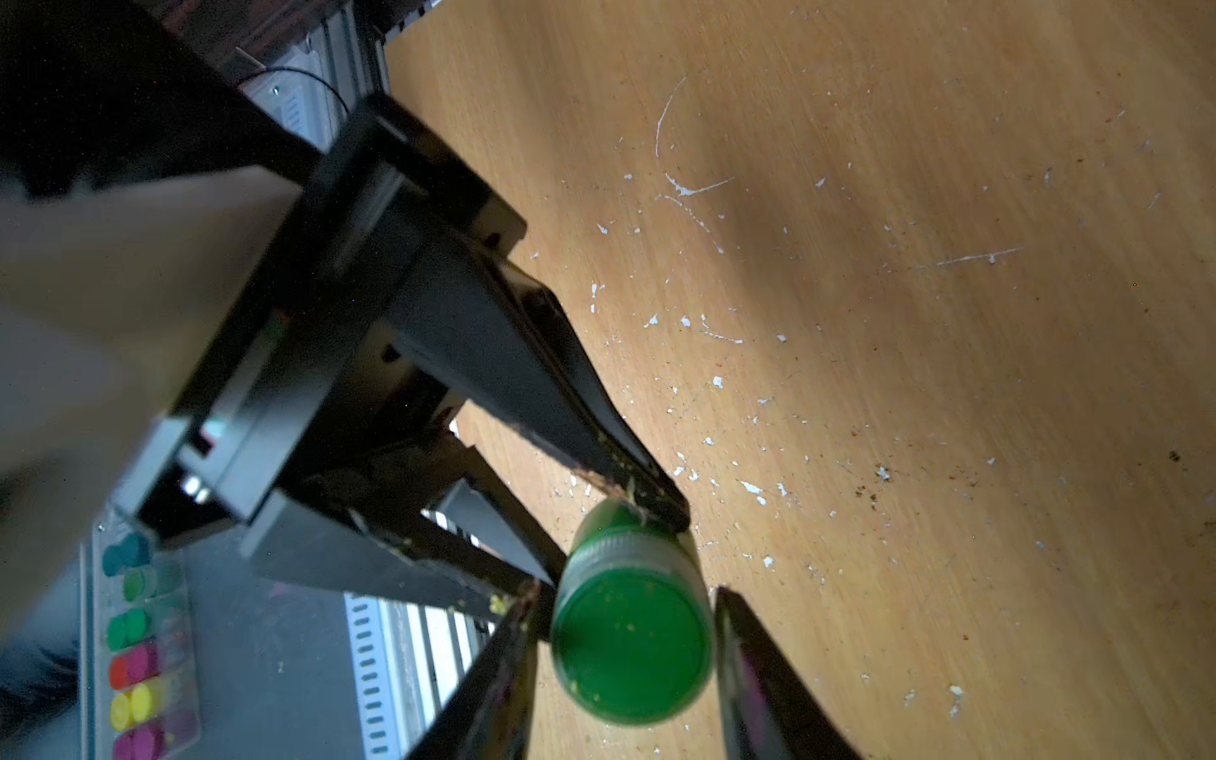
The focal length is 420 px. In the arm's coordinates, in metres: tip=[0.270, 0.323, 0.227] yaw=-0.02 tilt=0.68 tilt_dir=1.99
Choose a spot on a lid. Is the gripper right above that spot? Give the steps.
Lid: pixel (631, 650)
Going straight down, the gripper lands at: (618, 619)
Error right in the picture ≈ 0.007 m
Error up in the picture ≈ -0.001 m
Picture right, in the arm's axes = (cos(yaw), sin(yaw)) = (cos(-0.02), sin(-0.02)) = (1.000, -0.020)
Picture up, in the arm's axes = (-sin(yaw), cos(yaw)) = (0.020, 1.000)
Move = error right × picture right + error up × picture up = 0.007 × (1.000, -0.020) + (-0.001) × (0.020, 1.000) = (0.007, -0.001) m
Goal = tip + move = (0.270, 0.323) + (0.007, -0.001) = (0.277, 0.322) m
Distance to move = √(0.007² + (-0.001)²) = 0.007 m
Lined up (within 0.02 m)? 0.007 < 0.02, so yes
